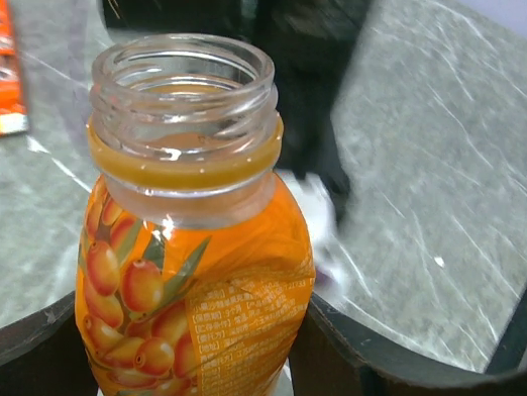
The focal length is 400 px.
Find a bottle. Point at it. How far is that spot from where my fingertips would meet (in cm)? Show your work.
Where the fingertips would meet: pixel (200, 287), depth ≈ 14.9 cm
Bottle: pixel (195, 277), depth ≈ 8.2 cm
Ahead = object depth − fingertip depth = 8.2 − 14.9 = -6.7 cm
Right of the fingertips ≈ 0.2 cm
Down from the fingertips ≈ -1.0 cm
Total distance = √(ahead² + right² + down²) = √((-6.7)² + 0.2² + (-1.0)²) = 6.8 cm
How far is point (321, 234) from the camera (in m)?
0.221
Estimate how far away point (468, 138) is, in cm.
43.9
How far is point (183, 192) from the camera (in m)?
0.074
